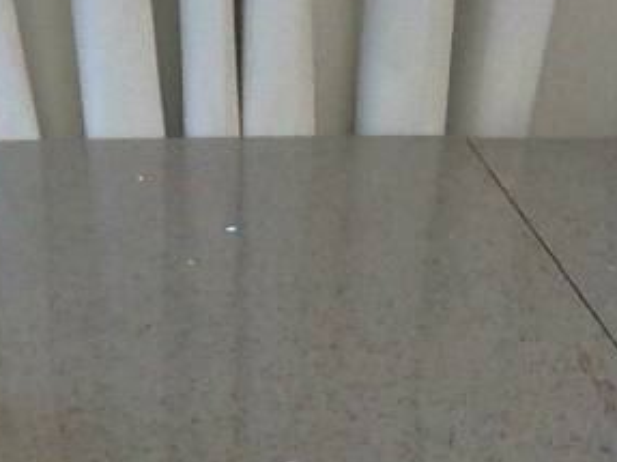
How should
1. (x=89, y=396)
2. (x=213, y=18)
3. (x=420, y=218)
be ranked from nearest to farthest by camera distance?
1. (x=89, y=396)
2. (x=420, y=218)
3. (x=213, y=18)

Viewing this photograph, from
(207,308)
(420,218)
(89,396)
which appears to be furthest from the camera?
(420,218)

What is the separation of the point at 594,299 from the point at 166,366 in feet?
0.79

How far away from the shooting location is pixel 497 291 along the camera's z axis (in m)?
0.49

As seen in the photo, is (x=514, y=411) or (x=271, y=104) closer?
(x=514, y=411)

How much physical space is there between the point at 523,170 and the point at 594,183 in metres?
0.05

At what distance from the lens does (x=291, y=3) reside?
2.246 feet

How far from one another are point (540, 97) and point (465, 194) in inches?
7.38

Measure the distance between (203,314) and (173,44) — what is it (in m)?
0.33

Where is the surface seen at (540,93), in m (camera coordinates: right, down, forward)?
(0.194, -0.115, 0.767)

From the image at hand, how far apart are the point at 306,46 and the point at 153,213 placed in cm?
21.4

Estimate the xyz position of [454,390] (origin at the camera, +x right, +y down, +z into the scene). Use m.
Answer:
(0.067, 0.074, 0.402)

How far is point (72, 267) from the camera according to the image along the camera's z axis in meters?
0.50

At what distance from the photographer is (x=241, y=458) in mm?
349

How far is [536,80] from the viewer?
758mm

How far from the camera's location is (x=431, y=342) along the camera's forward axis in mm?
440

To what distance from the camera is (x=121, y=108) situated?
71.4 centimetres

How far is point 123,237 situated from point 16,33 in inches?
9.64

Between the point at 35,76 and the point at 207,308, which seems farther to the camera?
the point at 35,76

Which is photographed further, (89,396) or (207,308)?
(207,308)

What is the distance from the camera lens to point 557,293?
49.5cm

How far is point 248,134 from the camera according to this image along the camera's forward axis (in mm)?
733

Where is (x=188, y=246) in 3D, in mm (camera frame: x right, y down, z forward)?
(-76, 10, 534)
